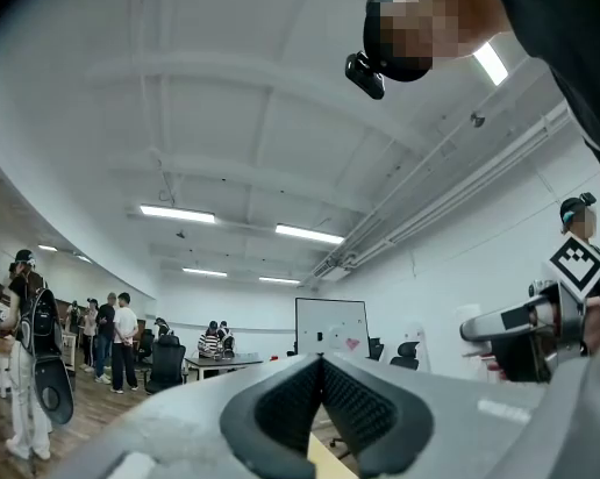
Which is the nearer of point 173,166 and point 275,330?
point 173,166

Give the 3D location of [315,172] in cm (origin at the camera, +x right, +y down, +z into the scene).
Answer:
(25.2, -112.7, 288.8)

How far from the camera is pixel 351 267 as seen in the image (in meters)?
4.10

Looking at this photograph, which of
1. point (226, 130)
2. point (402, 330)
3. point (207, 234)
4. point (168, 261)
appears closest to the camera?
point (226, 130)

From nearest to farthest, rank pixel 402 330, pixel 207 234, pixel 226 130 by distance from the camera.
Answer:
pixel 226 130 → pixel 402 330 → pixel 207 234

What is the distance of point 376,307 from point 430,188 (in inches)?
103.12

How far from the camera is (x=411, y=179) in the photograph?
2605 mm

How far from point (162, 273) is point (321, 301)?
5435 millimetres

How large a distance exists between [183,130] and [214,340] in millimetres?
3480

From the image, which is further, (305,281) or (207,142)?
(305,281)

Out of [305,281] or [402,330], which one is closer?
[402,330]

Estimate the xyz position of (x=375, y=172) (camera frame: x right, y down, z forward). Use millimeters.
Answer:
(1266, -1182, 2819)

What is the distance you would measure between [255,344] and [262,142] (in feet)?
17.39

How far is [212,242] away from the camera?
13.919ft

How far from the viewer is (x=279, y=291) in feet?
19.10

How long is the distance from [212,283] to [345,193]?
4813 millimetres

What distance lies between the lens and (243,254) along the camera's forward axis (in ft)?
15.43

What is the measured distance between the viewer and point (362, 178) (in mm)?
2933

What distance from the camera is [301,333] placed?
1.96m

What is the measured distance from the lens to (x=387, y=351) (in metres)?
2.73

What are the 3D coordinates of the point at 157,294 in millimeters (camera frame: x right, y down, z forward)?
(-4454, 1564, 4498)

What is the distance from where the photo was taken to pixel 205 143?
2394mm

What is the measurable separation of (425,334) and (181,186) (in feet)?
16.13
